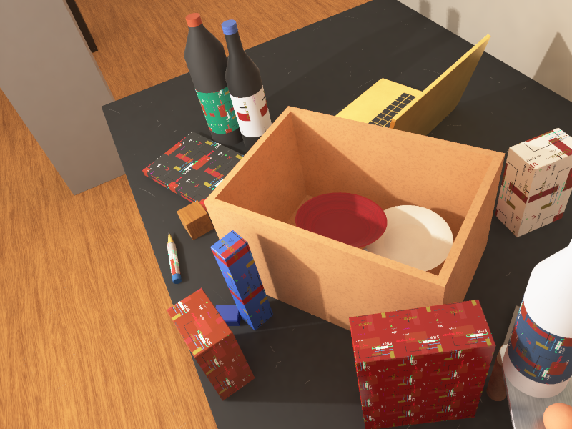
Query: Find out if the book at (193, 167) is farther than 0.7 meters from the camera
Result: Yes
Query: Compute the depth of the box at (211, 343) in camera coordinates. Report lengths in m. Round it. Leave out the unit.
Result: 0.68
Query: the depth at the surface at (448, 184)? Report lengths in m. Round it. Leave out the unit.
Result: 0.82
Query: I need the actual distance from the block at (229, 314) to the box at (211, 343), not the on-screen one. Report lengths in m. Round it. Leave out the unit.
Result: 0.18
Query: Which one is less deep in the scene, the block at (229, 314) or the surface at (194, 427)?
Result: block at (229, 314)
Query: Quick one: depth of the surface at (217, 344)? Report lengths in m. Round it. Leave out the unit.
Result: 0.69
Query: camera to the surface at (541, 307) distance pls
Report lengths in m. Round it. Leave out the unit.
Result: 0.49
